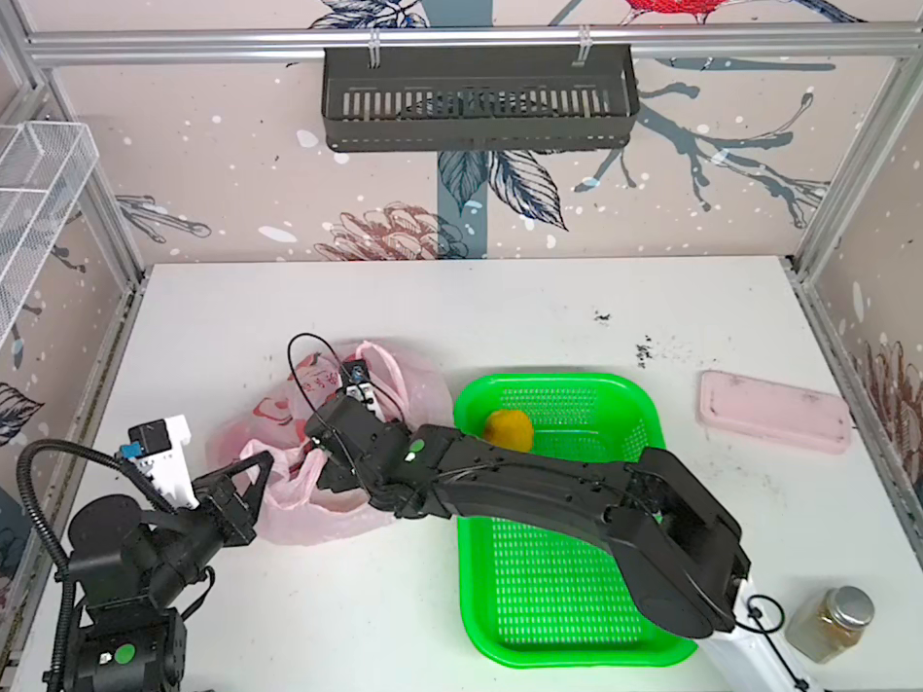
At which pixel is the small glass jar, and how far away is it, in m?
(837, 624), 0.753 m
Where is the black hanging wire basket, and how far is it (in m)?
(375, 98), 0.974 m
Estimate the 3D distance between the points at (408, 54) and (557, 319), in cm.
48.4
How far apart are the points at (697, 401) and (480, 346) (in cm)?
34.0
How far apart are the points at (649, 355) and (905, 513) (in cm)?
40.2
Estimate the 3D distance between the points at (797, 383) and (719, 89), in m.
0.460
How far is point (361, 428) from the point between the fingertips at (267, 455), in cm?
12.5
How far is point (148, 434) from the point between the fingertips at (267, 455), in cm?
13.6
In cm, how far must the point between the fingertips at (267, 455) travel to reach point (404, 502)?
18.1
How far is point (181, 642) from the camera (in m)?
0.599
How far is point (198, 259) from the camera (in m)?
1.291
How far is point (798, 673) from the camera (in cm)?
62.3
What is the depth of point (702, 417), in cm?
102.6
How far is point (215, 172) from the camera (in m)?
1.143
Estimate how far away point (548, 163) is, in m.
1.154
